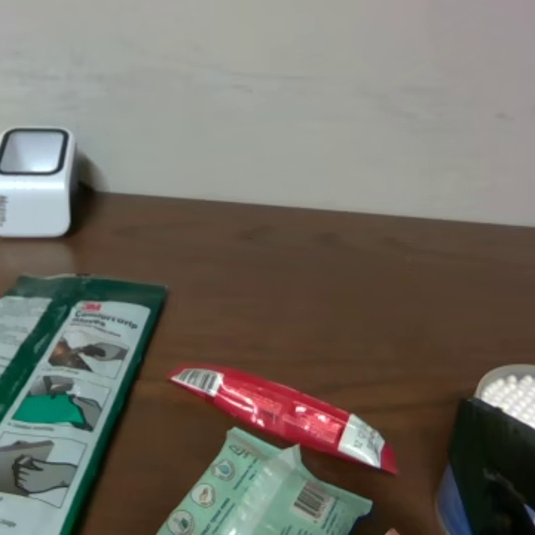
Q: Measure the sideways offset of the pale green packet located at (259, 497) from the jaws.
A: right: 2.8cm
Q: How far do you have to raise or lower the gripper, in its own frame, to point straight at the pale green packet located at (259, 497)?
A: down: 13.0cm
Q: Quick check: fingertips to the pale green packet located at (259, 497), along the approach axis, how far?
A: about 9.6cm
